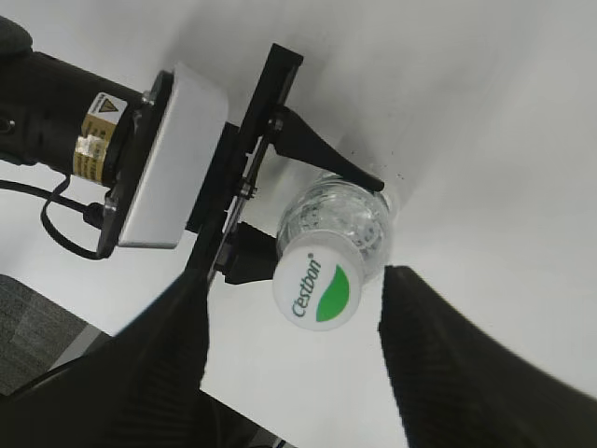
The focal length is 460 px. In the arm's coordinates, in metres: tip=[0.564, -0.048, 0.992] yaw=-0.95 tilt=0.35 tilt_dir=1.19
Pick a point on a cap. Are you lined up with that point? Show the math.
Cap: pixel (317, 288)
Going straight down, the gripper lands at: (315, 265)
Offset right in the image ≈ 0.001 m
Offset up in the image ≈ -0.008 m
Image right, in the arm's axes = (cos(yaw), sin(yaw)) = (cos(-0.95), sin(-0.95)) = (0.582, -0.813)
Image up, in the arm's axes = (-sin(yaw), cos(yaw)) = (0.813, 0.582)
Move = offset right · image right + offset up · image up = 0.001 · (0.582, -0.813) + (-0.008) · (0.813, 0.582) = (-0.006, -0.005) m
New position = tip + move = (0.564, -0.048) + (-0.006, -0.005) = (0.558, -0.053) m
Distance to move = √((-0.006)² + (-0.005)²) = 0.008 m
Lined up (within 0.02 m)? 0.008 < 0.02, so yes
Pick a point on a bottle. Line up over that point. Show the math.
Bottle: pixel (340, 219)
Going straight down, the gripper lands at: (315, 265)
Offset right in the image ≈ 0.003 m
Offset up in the image ≈ 0.006 m
Image right, in the arm's axes = (cos(yaw), sin(yaw)) = (cos(-0.95), sin(-0.95)) = (0.582, -0.813)
Image up, in the arm's axes = (-sin(yaw), cos(yaw)) = (0.813, 0.582)
Move = offset right · image right + offset up · image up = 0.003 · (0.582, -0.813) + 0.006 · (0.813, 0.582) = (0.007, 0.001) m
New position = tip + move = (0.564, -0.048) + (0.007, 0.001) = (0.571, -0.047) m
Distance to move = √(0.007² + 0.001²) = 0.007 m
Already lined up (within 0.02 m)? 0.007 < 0.02, so yes
